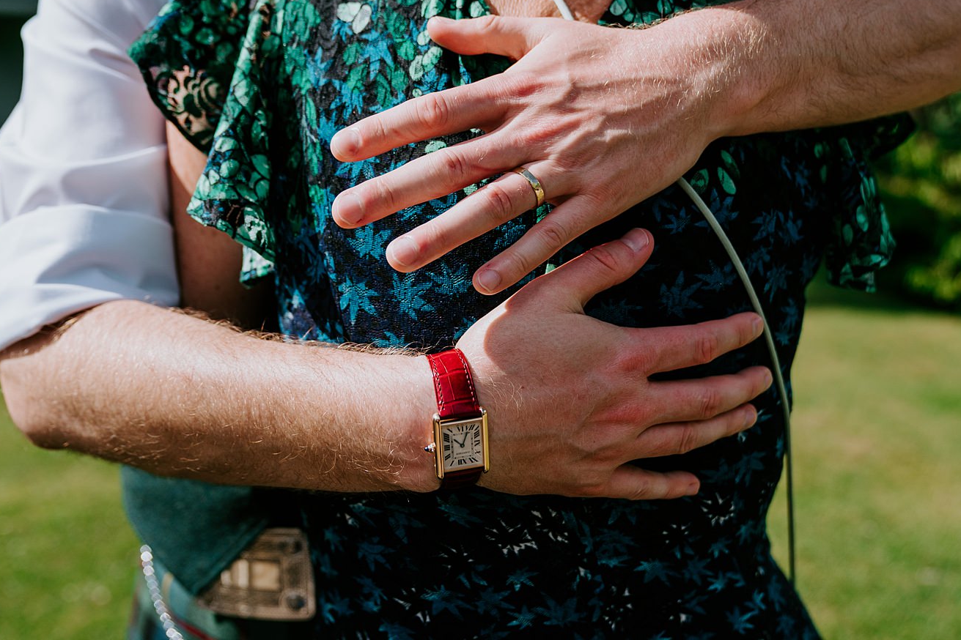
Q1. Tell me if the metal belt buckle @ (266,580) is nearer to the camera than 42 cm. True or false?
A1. false

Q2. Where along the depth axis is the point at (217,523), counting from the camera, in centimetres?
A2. Looks like 75.4 cm.

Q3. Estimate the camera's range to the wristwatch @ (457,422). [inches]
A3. That's 24.1 in.

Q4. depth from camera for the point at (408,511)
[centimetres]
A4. It's roughly 66.1 cm from the lens.

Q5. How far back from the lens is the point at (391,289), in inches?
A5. Roughly 25.2 in from the viewpoint.

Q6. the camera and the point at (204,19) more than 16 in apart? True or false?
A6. true

